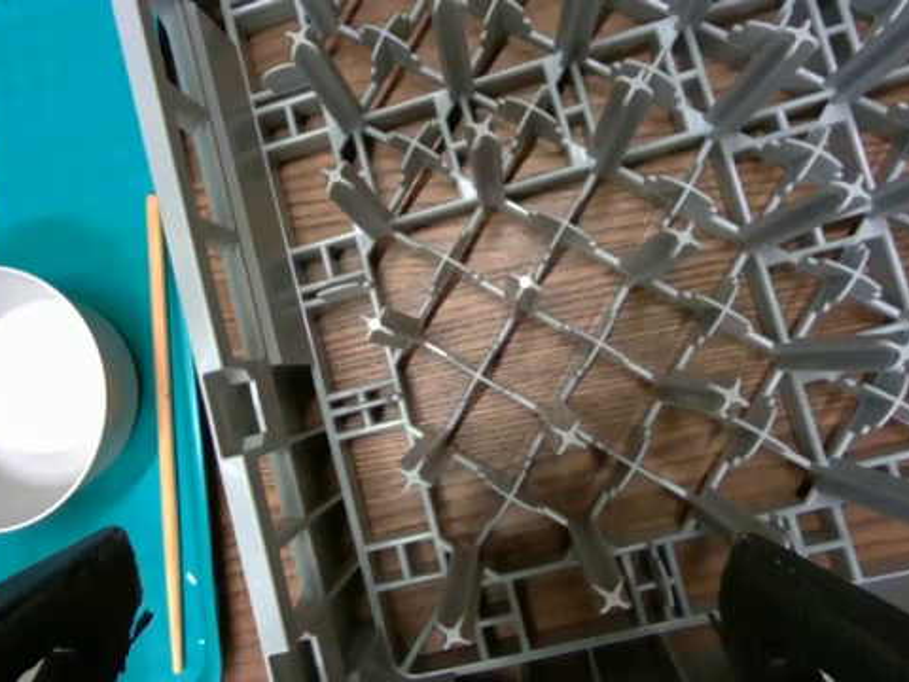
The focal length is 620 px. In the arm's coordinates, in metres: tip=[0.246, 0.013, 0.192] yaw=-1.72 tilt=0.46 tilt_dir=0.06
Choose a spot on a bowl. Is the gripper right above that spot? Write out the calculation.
Bowl: at (0, 385)
Spot straight below the gripper: (472, 423)
Gap right in the picture ≈ -0.241 m
Gap up in the picture ≈ 0.016 m
Picture right, in the arm's axes = (cos(yaw), sin(yaw)) = (cos(-1.72), sin(-1.72)) = (-0.149, -0.989)
Picture up, in the arm's axes = (-sin(yaw), cos(yaw)) = (0.989, -0.149)
Move = gap right · picture right + gap up · picture up = -0.241 · (-0.149, -0.989) + 0.016 · (0.989, -0.149) = (0.052, 0.236) m
Goal = tip + move = (0.246, 0.013) + (0.052, 0.236) = (0.298, 0.249) m
Length of the move = √(0.052² + 0.236²) = 0.242 m
Lined up (within 0.02 m)? 0.242 ≥ 0.02, so no
